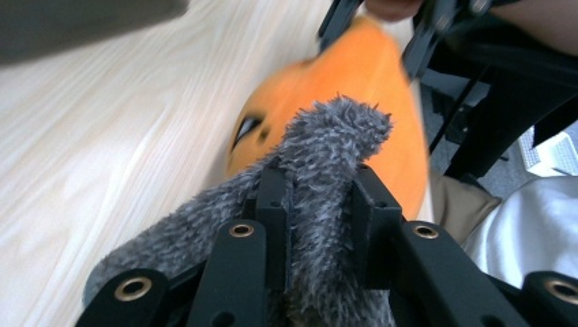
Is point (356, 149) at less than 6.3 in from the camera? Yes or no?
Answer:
Yes.
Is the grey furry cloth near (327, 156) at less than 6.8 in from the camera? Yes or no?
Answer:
Yes.
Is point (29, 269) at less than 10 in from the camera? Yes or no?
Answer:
Yes.
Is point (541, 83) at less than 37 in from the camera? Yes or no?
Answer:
Yes.
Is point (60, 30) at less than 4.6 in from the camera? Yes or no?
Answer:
No.
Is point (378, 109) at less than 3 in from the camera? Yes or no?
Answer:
No.
